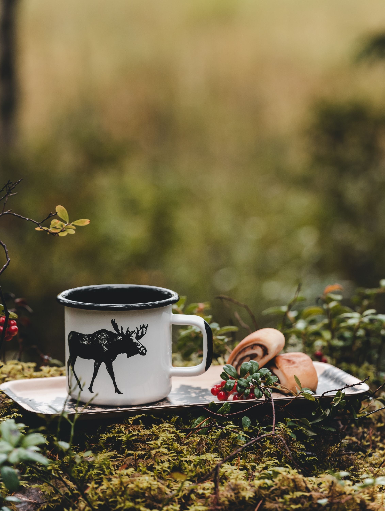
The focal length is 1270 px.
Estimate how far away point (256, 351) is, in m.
0.944
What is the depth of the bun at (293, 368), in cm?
93.1
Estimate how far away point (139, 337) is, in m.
0.903
